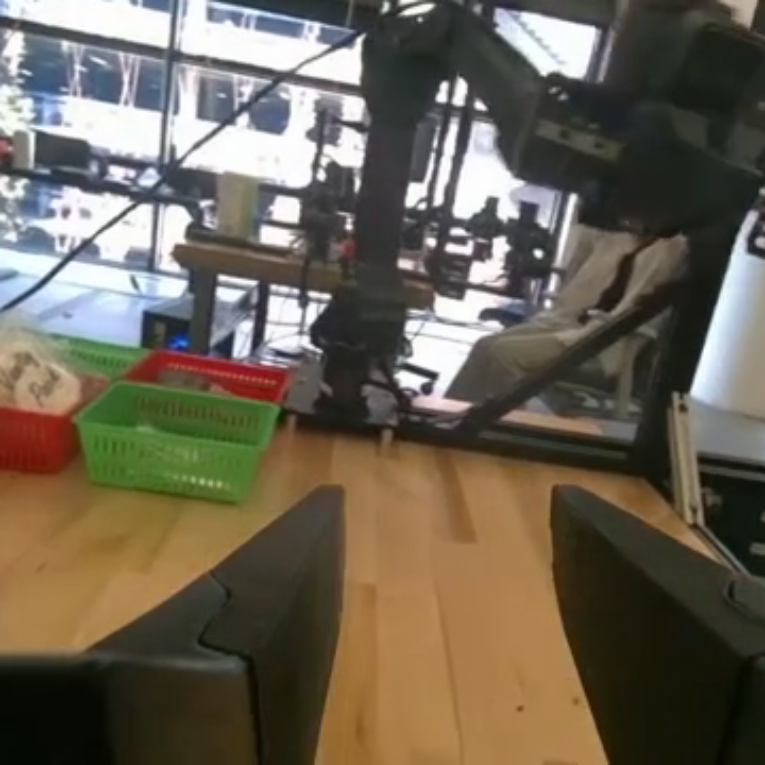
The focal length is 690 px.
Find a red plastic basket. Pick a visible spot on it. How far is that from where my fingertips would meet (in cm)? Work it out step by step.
Where the fingertips would meet: at (459, 509), depth ≈ 11.0 cm
Red plastic basket: at (251, 381), depth ≈ 75.4 cm
Ahead = object depth - fingertip depth = 75.4 - 11.0 = 64.4 cm
Right of the fingertips ≈ -16.7 cm
Down from the fingertips ≈ -2.8 cm
Total distance = √(ahead² + right² + down²) = √(64.4² + (-16.7)² + (-2.8)²) = 66.6 cm
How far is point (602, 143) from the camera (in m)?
0.373
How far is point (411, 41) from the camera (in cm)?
61.4
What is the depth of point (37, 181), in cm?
396.3
